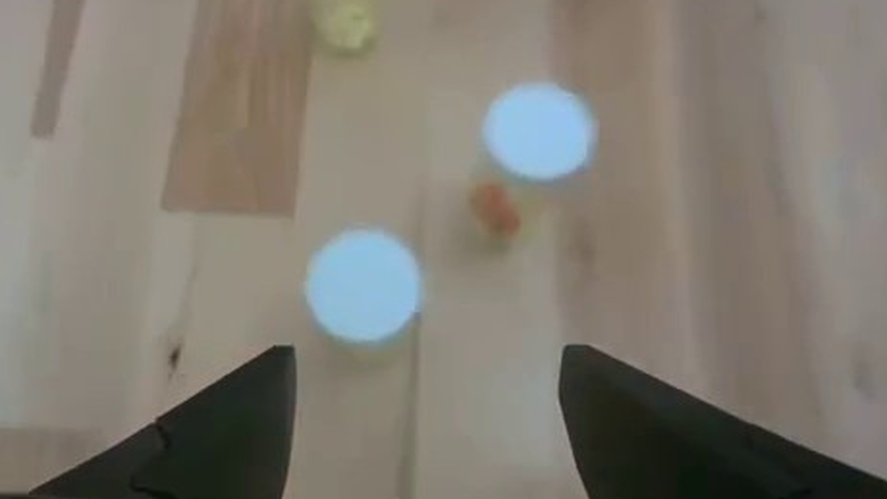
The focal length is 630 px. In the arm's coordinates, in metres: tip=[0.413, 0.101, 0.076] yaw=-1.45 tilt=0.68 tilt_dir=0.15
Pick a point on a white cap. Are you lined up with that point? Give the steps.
White cap: pixel (361, 286)
Going straight down, the gripper lands at: (413, 412)
Error right in the image ~ -0.014 m
Error up in the image ~ 0.023 m
Image right, in the arm's axes = (cos(yaw), sin(yaw)) = (cos(-1.45), sin(-1.45)) = (0.121, -0.993)
Image up, in the arm's axes = (-sin(yaw), cos(yaw)) = (0.993, 0.121)
Move = error right * image right + error up * image up = -0.014 * (0.121, -0.993) + 0.023 * (0.993, 0.121) = (0.021, 0.017) m
Goal = tip + move = (0.413, 0.101) + (0.021, 0.017) = (0.434, 0.118) m
Distance to move = sqrt(0.021**2 + 0.017**2) = 0.027 m
Lined up (within 0.02 m)? 0.027 >= 0.02, so no
